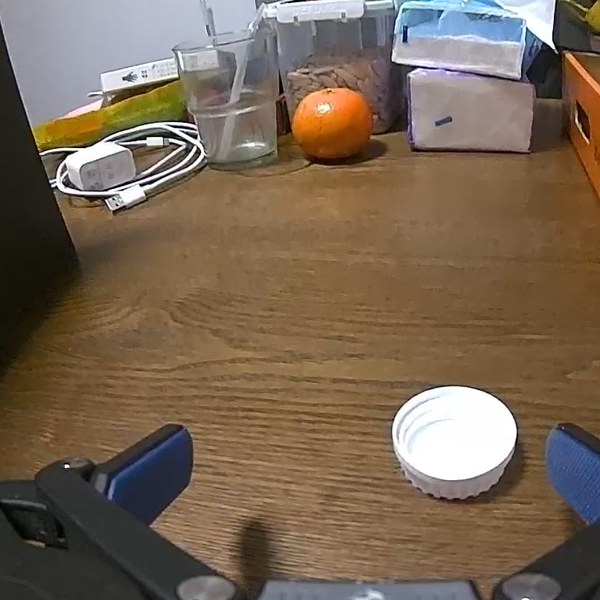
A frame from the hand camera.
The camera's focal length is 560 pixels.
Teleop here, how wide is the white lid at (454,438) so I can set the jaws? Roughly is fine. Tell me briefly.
roughly 41 mm
